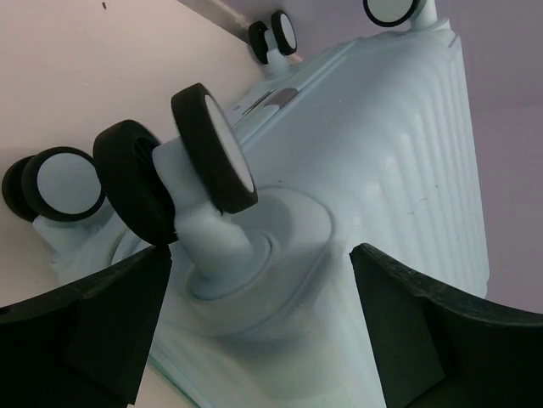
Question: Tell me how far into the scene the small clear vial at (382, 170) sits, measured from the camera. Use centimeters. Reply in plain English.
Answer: This image doesn't seem to have a small clear vial in it.

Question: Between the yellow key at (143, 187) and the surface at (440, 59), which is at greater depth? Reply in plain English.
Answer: This photo doesn't show any yellow key.

